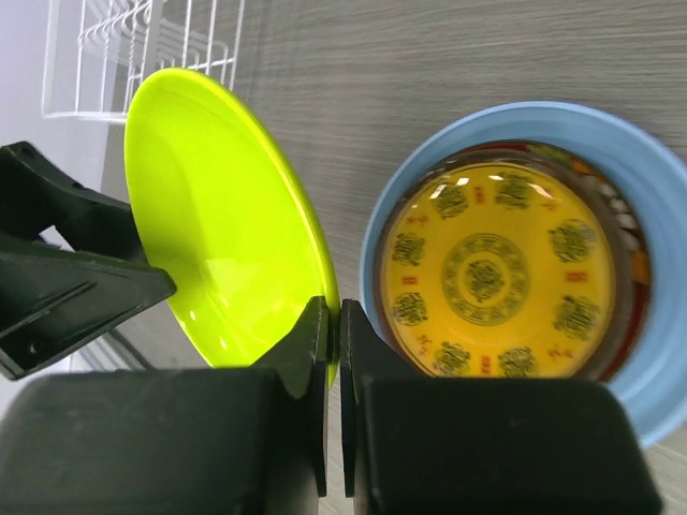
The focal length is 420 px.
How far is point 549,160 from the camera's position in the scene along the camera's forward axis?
22.0cm

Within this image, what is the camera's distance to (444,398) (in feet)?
0.111

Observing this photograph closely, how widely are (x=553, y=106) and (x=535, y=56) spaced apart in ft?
0.175

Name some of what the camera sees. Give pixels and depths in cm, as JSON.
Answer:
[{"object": "yellow-orange plate", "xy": [488, 281], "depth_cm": 24.8}, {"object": "dark red plate", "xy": [639, 284], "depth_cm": 19.3}, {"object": "light blue plate", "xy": [644, 181], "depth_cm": 19.6}]

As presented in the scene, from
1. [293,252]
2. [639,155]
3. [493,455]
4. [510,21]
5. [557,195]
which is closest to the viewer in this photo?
[493,455]

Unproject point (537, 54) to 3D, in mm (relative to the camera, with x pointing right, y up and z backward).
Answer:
(114, 121, -248)

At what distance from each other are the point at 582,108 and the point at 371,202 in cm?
15.8

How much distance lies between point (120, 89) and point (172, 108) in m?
0.614

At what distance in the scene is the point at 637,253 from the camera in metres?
0.193

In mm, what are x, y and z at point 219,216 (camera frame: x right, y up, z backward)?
(-59, 19, -199)

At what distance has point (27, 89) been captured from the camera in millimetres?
620

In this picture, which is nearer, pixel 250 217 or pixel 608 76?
pixel 250 217

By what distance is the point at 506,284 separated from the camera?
0.241 meters

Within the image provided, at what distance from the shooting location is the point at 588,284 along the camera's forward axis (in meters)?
0.210

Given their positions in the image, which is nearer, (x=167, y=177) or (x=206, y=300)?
(x=167, y=177)

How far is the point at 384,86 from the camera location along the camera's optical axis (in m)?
0.322

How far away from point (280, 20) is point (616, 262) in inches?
14.38

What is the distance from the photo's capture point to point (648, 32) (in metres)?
0.212
